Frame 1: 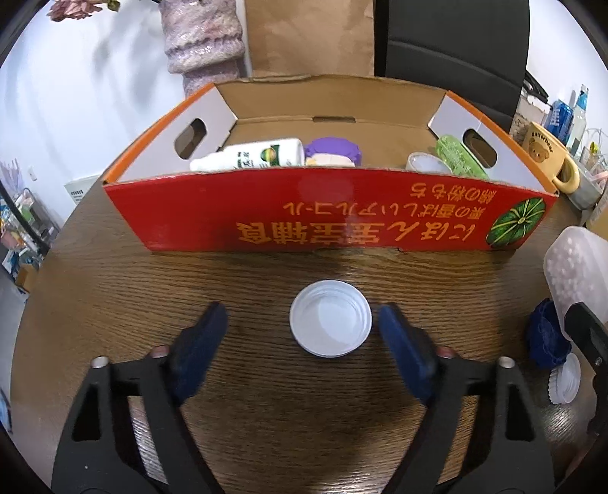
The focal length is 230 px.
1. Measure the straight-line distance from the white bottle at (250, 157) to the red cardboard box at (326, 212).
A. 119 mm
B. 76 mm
B. 76 mm
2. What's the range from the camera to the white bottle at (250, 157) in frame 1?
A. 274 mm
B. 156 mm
B. 156 mm
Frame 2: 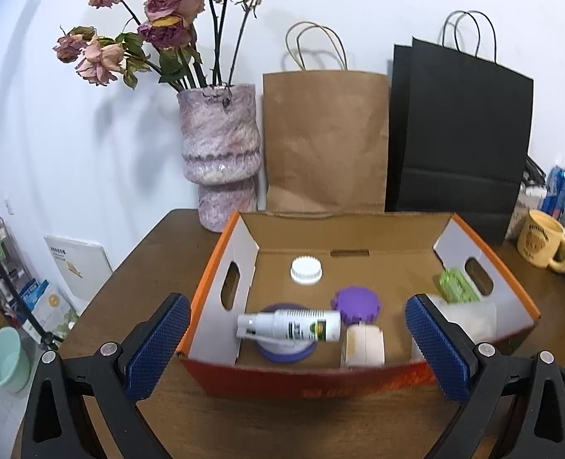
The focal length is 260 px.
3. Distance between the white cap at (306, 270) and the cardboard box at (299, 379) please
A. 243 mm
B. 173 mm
B. 173 mm
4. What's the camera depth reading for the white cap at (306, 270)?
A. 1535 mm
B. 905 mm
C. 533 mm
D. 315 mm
D. 315 mm
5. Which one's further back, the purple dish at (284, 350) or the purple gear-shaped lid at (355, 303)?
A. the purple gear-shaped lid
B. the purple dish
A. the purple gear-shaped lid
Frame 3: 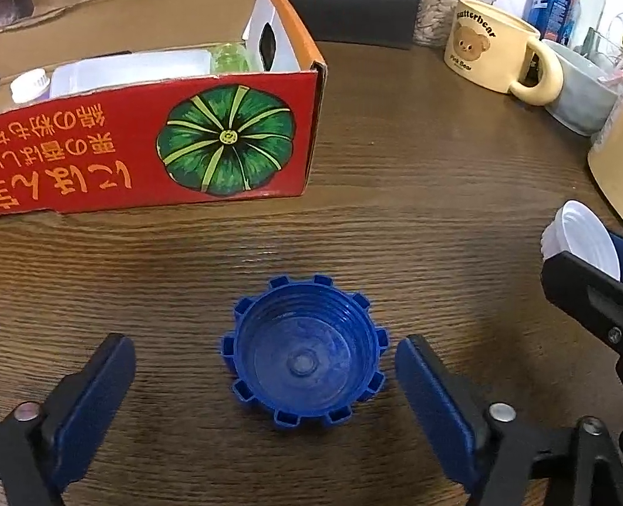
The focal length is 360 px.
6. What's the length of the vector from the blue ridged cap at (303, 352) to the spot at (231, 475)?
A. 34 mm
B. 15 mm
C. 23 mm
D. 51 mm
D. 51 mm
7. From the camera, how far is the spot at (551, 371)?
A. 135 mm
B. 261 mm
A. 135 mm
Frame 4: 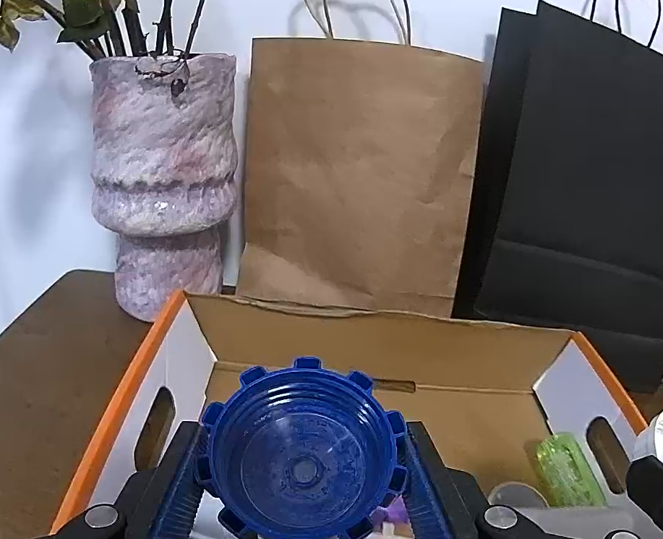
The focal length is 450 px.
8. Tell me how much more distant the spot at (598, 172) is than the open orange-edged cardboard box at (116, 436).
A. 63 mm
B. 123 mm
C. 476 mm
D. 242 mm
B. 123 mm
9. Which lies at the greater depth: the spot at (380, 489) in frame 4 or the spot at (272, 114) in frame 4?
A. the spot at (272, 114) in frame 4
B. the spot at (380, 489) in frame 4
A. the spot at (272, 114) in frame 4
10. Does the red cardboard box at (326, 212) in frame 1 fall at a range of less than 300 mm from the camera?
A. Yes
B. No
A. Yes
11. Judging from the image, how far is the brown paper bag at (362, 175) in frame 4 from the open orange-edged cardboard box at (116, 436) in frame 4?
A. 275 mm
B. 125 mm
A. 275 mm
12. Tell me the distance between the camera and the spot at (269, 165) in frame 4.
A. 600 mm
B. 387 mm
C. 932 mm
B. 387 mm
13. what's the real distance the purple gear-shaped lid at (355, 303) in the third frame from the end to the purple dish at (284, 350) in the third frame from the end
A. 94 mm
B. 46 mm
A. 94 mm
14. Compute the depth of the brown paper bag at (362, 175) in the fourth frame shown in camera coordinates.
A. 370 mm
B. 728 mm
A. 370 mm
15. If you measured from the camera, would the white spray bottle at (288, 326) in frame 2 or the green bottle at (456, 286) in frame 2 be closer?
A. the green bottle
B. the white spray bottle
B. the white spray bottle
